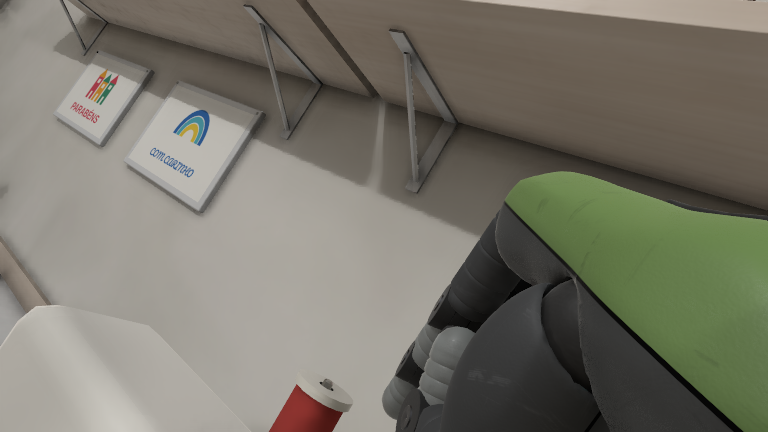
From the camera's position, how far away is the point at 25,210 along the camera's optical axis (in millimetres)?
1051

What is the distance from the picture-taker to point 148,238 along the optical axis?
0.812 metres

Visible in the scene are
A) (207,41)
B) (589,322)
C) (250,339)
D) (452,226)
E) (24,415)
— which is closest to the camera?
(589,322)

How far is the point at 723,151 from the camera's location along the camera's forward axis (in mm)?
381

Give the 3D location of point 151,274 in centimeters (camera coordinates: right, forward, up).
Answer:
(-37.6, 77.2, -9.5)

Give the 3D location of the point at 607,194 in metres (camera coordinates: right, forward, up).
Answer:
(0.047, 0.100, 0.005)

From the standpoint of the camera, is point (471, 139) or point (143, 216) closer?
point (471, 139)

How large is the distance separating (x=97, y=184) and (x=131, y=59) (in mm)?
333

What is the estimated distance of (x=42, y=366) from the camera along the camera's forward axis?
0.243 meters

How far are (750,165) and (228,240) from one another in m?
0.632

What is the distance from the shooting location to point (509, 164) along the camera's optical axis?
1.827ft

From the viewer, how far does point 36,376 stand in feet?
0.789

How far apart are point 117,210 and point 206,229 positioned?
25.5 centimetres

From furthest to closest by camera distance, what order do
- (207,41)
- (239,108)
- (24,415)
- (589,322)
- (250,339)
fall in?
1. (207,41)
2. (239,108)
3. (250,339)
4. (24,415)
5. (589,322)

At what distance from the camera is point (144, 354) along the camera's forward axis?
279 millimetres

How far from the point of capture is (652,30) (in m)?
0.308

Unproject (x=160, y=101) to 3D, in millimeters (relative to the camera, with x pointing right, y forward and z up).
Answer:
(-454, 971, 233)

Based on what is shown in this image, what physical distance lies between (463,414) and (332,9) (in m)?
0.504

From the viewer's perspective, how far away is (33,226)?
1.007 m

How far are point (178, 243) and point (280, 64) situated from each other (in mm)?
337

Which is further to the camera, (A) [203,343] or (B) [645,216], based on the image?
(A) [203,343]

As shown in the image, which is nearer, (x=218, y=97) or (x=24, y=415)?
(x=24, y=415)

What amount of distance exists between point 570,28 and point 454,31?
0.114 metres
